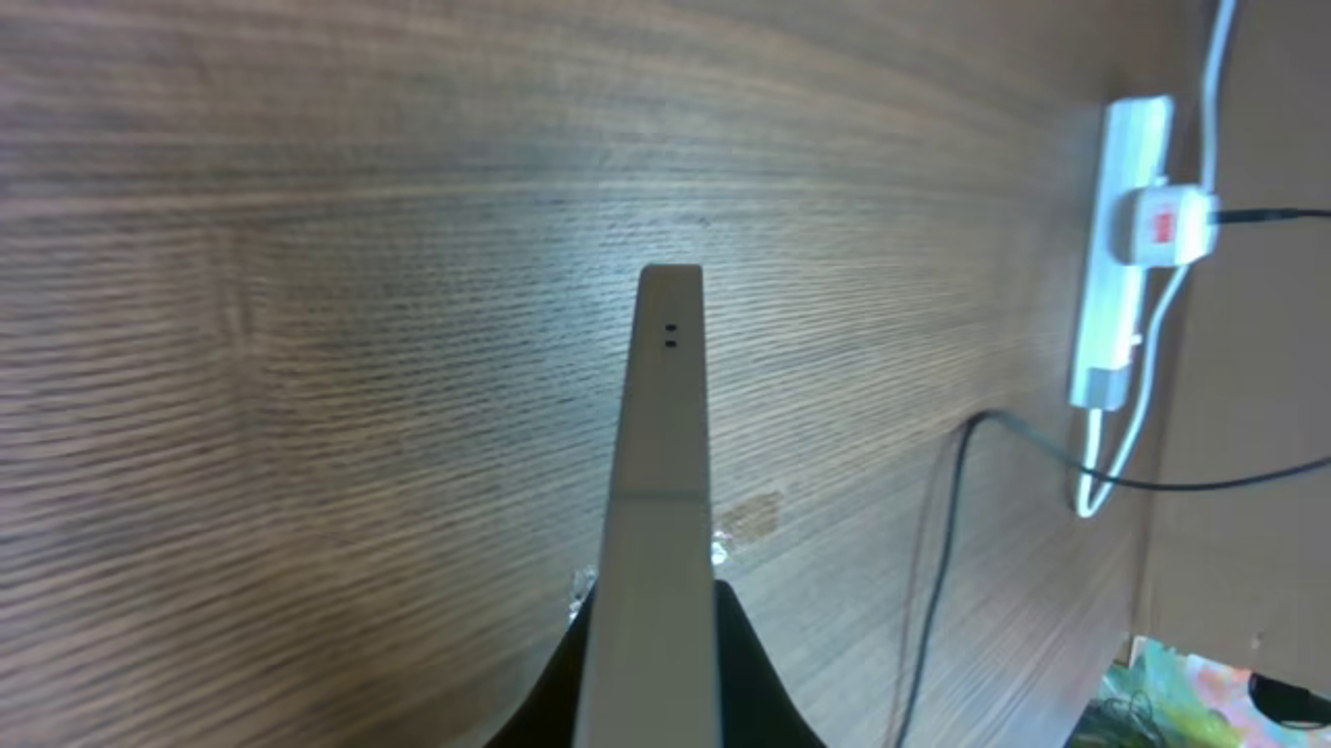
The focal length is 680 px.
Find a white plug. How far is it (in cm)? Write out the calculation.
Location: (1171, 237)
Edge pixels: (1132, 223), (1215, 229)
Apparent size = sqrt((1215 - 1132)^2 + (229 - 223)^2) = 83 px
True size ≈ 5.1 cm
Distance from the camera = focal length * true size / apparent size = 680 * 5.1 / 83 = 41.8 cm
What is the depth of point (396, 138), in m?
0.125
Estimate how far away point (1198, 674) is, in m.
1.996
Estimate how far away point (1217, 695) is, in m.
1.968
